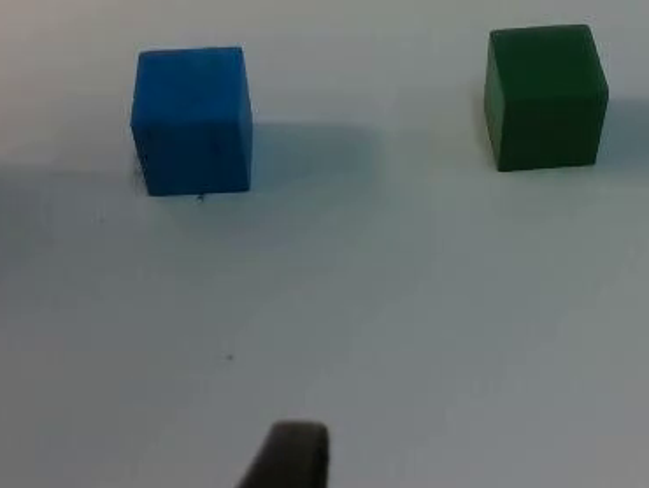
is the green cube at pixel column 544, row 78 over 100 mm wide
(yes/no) no
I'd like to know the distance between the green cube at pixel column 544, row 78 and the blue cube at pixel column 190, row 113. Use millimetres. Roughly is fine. 163
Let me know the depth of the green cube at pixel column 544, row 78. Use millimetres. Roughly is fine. 496
